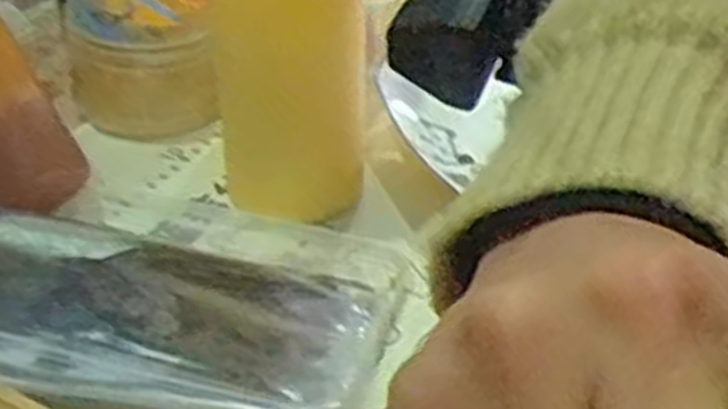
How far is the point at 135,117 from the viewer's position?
541 millimetres

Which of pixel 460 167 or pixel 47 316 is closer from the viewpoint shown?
pixel 47 316

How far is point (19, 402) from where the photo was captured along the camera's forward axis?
12.22 inches

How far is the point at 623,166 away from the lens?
0.670ft

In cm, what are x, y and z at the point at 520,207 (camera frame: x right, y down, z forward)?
(3.3, 0.1, 21.1)

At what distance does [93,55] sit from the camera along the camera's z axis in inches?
20.40

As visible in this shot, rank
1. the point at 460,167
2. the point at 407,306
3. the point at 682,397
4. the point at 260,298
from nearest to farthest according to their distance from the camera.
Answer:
the point at 682,397
the point at 260,298
the point at 407,306
the point at 460,167

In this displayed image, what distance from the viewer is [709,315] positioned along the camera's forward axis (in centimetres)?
13.4

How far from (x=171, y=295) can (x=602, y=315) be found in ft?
0.858

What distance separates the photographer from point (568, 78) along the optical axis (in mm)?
253

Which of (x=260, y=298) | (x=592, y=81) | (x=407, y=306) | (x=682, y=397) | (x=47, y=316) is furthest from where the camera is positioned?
(x=407, y=306)

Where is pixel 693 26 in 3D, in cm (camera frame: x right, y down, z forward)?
(8.2, -4.4, 24.8)

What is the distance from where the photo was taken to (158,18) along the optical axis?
530 mm

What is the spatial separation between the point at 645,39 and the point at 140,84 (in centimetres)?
33.7

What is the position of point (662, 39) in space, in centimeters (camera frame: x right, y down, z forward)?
(7.4, -4.1, 24.7)

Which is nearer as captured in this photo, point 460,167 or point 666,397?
point 666,397

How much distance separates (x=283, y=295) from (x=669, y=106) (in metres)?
0.215

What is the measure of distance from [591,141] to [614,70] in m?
0.035

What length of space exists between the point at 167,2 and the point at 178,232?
138 mm

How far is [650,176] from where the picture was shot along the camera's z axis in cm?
20.2

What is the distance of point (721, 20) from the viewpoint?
24.9cm

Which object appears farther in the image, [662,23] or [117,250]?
[117,250]

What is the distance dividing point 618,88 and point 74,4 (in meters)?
0.376
